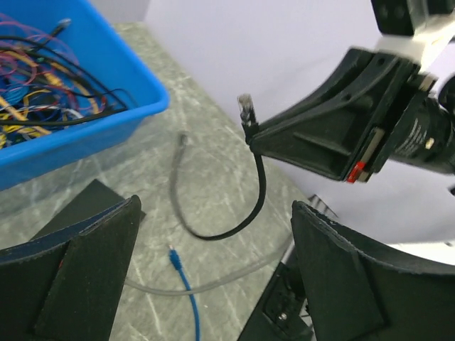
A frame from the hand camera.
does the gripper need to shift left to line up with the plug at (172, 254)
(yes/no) yes
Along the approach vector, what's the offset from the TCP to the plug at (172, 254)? approx. 10.4 centimeters
